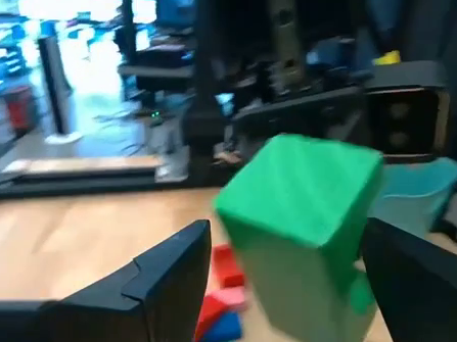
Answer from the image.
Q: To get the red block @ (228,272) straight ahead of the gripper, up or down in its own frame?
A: down
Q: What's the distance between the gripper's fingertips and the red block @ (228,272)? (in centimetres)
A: 30.5
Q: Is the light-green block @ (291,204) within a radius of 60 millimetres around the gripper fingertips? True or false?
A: True
